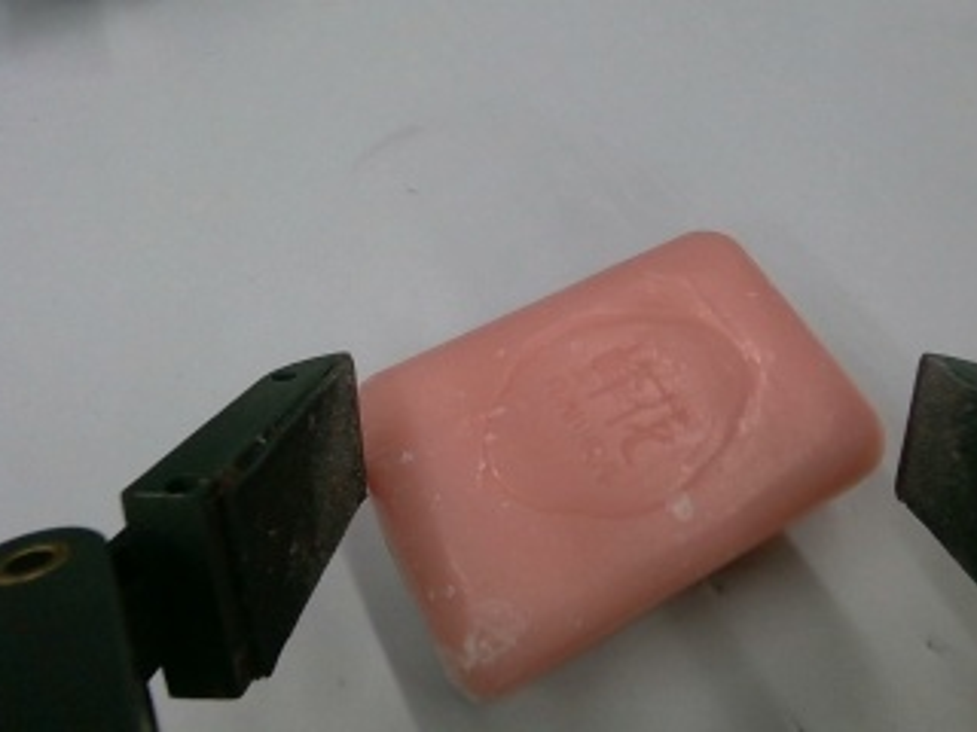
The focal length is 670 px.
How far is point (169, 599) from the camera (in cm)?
6.3
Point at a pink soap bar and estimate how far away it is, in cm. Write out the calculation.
Position in the image: (602, 443)
Endpoints: (395, 556), (818, 345)
Size in pixels = √((818 − 395)² + (556 − 345)²) = 473 px
Real size ≈ 7.5 cm
Distance = focal length × real size ÷ size in pixels = 670 × 7.5 ÷ 473 = 10.6 cm
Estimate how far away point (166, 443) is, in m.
0.131
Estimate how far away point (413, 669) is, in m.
0.112
